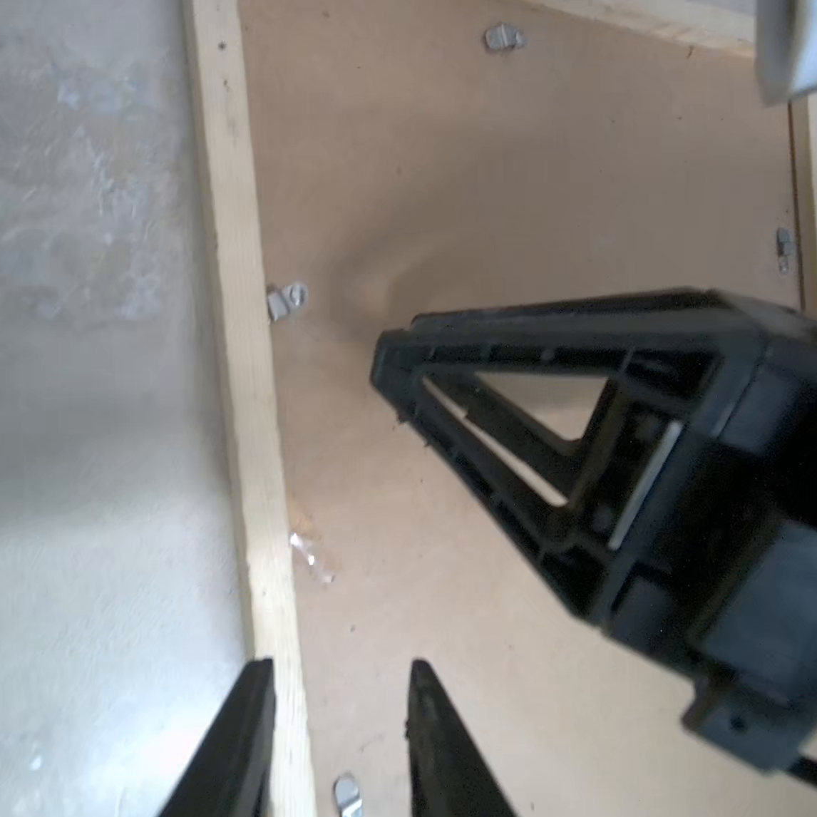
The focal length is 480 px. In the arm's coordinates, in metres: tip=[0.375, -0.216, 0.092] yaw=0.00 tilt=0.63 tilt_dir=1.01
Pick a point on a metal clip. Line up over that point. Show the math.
Metal clip: at (347, 804)
Spot straight below the gripper: (256, 588)
Error right in the picture ~ 0.037 m
Error up in the picture ~ -0.079 m
Picture right, in the arm's axes = (cos(yaw), sin(yaw)) = (cos(0.00), sin(0.00)) = (1.000, 0.000)
Picture up, in the arm's axes = (-sin(yaw), cos(yaw)) = (0.000, 1.000)
Move = error right * picture right + error up * picture up = 0.037 * (1.000, 0.000) + (-0.079) * (0.000, 1.000) = (0.037, -0.079) m
New position = tip + move = (0.375, -0.216) + (0.037, -0.079) = (0.412, -0.295) m
Distance to move = sqrt(0.037**2 + (-0.079)**2) = 0.087 m
Lined up before moving (within 0.02 m)? 0.087 >= 0.02, so no
